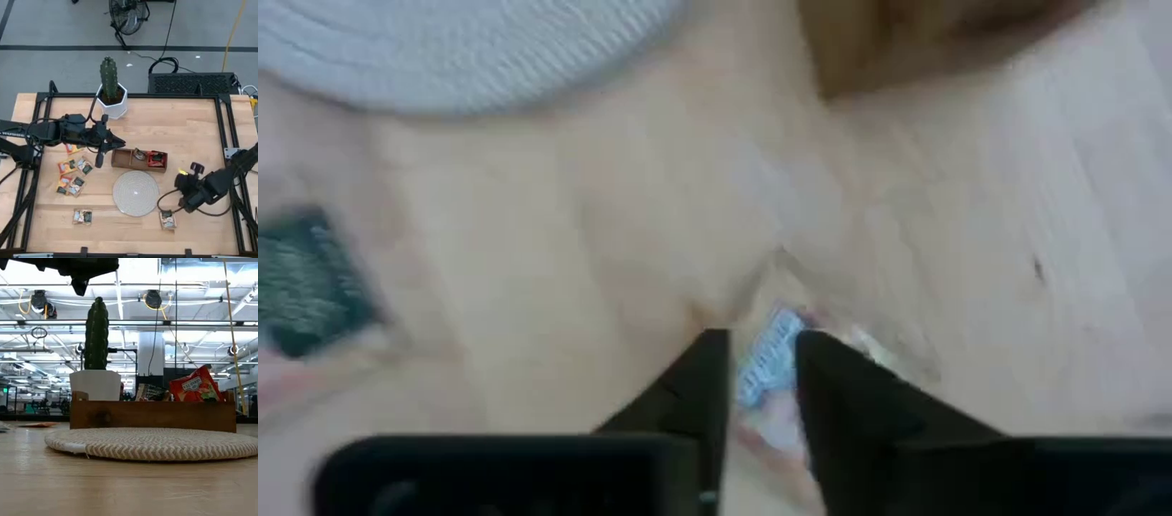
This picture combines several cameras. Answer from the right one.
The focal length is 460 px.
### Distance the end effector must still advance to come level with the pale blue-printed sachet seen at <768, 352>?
Approximately 4.4 centimeters.

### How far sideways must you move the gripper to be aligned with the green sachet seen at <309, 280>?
Left: 13.6 centimeters.

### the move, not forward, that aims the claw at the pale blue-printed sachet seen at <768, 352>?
Right: 0.7 centimeters and down: 3.1 centimeters.

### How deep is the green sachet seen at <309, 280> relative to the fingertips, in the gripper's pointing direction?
Approximately 3.3 centimeters.

